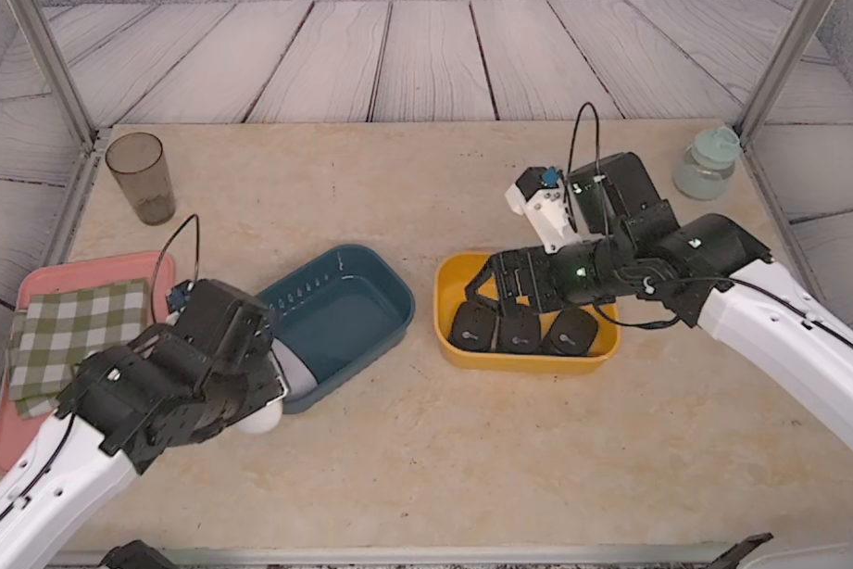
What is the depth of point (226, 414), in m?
0.632
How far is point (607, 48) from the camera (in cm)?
115.5
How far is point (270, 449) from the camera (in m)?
0.880
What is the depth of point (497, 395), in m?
0.926
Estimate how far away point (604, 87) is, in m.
1.220
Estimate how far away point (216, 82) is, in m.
1.197
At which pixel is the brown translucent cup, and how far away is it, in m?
(136, 160), 1.020 m
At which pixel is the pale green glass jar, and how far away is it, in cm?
(701, 173), 109.1 cm
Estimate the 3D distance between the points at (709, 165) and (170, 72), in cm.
89.0
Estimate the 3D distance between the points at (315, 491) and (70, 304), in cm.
44.6
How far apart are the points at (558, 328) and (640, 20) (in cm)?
51.0
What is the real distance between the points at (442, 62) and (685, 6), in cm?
38.9
